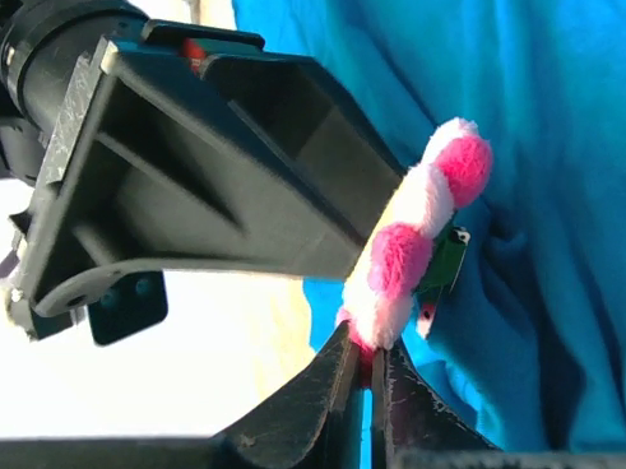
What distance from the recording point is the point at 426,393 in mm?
92

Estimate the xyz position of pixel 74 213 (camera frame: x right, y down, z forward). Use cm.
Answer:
(-7.2, -0.6, 18.3)

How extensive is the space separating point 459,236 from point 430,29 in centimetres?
10.7

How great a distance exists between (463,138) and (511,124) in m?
0.061

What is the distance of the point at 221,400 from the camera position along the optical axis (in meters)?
0.681

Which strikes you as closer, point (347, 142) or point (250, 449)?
point (250, 449)

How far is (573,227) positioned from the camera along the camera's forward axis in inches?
5.96

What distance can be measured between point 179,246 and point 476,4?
124 millimetres

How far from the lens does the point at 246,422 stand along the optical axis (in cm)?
8.4

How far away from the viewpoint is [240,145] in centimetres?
15.2

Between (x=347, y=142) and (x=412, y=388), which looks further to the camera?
(x=347, y=142)

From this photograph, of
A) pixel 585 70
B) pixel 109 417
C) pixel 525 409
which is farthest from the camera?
pixel 109 417

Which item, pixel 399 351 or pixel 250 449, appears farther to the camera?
pixel 399 351

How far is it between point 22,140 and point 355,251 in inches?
7.87

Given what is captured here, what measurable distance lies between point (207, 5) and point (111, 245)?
0.422 meters

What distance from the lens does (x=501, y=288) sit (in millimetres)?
170

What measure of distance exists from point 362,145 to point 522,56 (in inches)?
2.38

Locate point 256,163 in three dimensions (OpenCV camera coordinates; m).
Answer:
(-0.014, -0.019, 0.150)

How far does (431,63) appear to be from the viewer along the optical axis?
208 mm

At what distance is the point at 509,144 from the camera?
17.3 cm

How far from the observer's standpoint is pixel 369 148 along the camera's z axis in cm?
19.1

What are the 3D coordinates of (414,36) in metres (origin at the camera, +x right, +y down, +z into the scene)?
(0.041, -0.079, 0.216)

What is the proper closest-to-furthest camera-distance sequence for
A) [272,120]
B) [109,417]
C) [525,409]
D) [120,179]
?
[525,409], [120,179], [272,120], [109,417]
